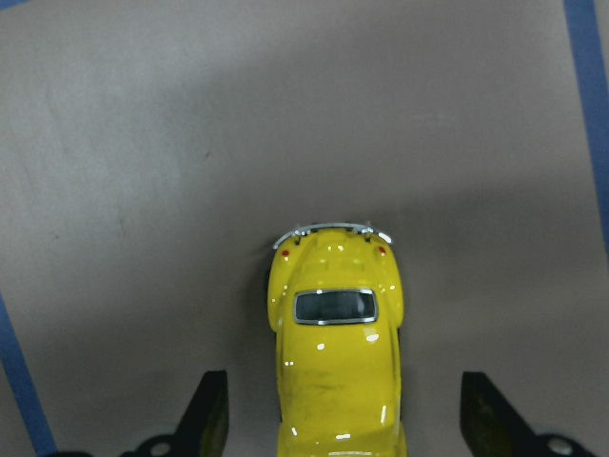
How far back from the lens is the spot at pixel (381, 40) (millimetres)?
I'd estimate 157 millimetres.
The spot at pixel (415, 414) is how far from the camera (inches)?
7.0 inches, roughly.
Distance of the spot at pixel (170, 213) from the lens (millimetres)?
Approximately 171 millimetres.
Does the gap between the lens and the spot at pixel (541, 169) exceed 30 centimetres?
no
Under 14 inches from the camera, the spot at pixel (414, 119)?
yes
